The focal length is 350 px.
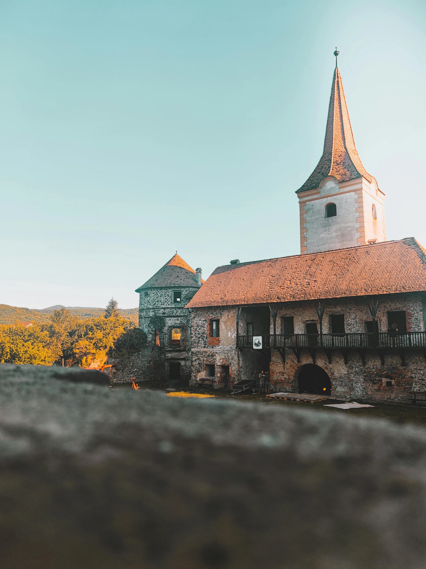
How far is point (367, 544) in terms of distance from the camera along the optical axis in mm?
669

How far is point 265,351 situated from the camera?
24719mm

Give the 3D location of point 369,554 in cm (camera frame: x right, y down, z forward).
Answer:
(29, 50, 66)

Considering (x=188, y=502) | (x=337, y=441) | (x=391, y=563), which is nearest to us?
(x=391, y=563)

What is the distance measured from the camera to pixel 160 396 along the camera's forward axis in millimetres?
1419

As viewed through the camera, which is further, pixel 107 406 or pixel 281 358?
pixel 281 358

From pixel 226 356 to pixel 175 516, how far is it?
24.6 m

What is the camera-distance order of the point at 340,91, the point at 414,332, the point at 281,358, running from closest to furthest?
1. the point at 414,332
2. the point at 281,358
3. the point at 340,91

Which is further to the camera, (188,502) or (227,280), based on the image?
(227,280)

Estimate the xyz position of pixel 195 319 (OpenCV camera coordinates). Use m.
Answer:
(-1.31, 2.62, 26.83)

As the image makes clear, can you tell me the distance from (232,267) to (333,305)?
399 inches

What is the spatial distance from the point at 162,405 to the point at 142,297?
110 ft

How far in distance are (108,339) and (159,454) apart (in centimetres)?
3402

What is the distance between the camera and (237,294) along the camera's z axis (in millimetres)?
25234

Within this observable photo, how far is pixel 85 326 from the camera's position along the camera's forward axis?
201ft

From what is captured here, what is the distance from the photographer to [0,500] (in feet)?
2.61

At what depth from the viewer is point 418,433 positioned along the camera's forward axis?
98 centimetres

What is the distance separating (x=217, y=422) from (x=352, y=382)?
20.5m

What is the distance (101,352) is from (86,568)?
107ft

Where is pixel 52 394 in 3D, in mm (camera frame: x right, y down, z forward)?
(-656, 449, 1444)

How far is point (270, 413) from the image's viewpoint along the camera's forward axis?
1121 mm

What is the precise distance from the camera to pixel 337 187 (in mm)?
28219

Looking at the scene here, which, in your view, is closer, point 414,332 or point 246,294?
point 414,332
